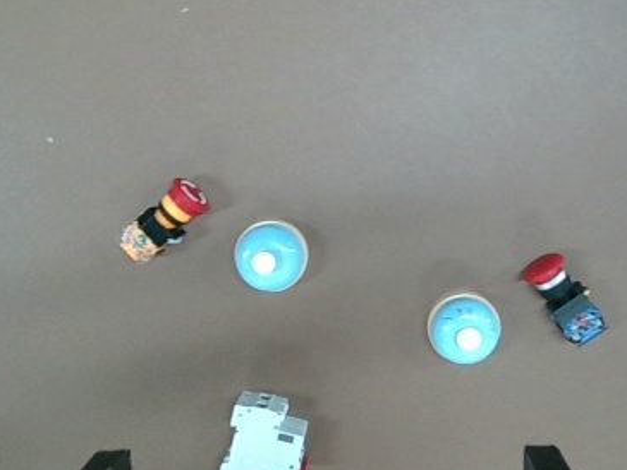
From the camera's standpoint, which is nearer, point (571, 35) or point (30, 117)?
point (571, 35)

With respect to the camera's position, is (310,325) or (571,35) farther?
(310,325)

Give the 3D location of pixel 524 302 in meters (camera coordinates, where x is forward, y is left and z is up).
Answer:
(0.585, -0.190, -0.061)

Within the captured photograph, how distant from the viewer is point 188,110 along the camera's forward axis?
1.940 ft

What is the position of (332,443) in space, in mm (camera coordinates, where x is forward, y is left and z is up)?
(625, -18, -194)

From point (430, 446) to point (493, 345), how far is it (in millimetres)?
123

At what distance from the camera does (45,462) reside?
0.658 metres

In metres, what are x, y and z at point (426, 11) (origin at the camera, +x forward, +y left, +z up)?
(0.556, -0.097, 0.191)

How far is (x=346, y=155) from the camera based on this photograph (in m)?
0.582

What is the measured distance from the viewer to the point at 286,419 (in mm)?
612

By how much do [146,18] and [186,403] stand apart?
1.148ft

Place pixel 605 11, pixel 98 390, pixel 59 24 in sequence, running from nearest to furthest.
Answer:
pixel 605 11 → pixel 59 24 → pixel 98 390

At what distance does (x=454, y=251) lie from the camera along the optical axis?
0.585 metres

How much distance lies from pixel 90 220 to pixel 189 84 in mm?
153

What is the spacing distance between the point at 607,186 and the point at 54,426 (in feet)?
1.820

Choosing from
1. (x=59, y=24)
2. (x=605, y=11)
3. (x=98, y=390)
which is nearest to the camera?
(x=605, y=11)

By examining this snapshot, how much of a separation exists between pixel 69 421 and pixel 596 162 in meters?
0.539

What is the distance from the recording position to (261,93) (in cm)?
58.2

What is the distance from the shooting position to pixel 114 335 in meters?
0.631

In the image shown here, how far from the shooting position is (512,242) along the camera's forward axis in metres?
0.578

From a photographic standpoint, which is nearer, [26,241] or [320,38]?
[320,38]

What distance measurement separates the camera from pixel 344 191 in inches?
23.13

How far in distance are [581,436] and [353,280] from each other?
25.7cm
